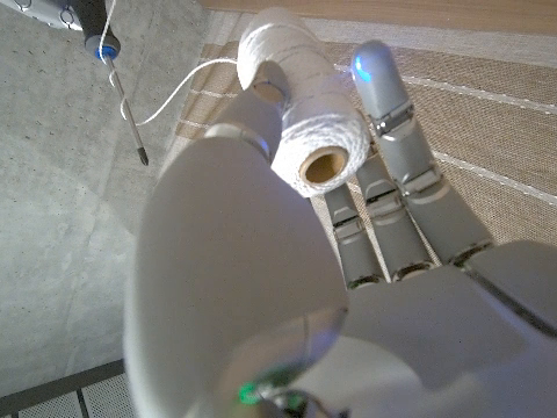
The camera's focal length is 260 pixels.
Query: Based on this photo, what's the distance between the surface at <140, 110> and the spool at <305, 110>?
Result: 97.5 cm
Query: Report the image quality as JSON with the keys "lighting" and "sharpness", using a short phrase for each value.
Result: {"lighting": "fairly bright and even", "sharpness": "slightly soft and grainy"}
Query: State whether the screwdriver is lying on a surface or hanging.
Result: Hanging, with string around it
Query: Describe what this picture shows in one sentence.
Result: A grey robotic hand is at a roll of white string, with a screwdriver tangled in the string's loose end, against a background of concrete and woven tan fabric.
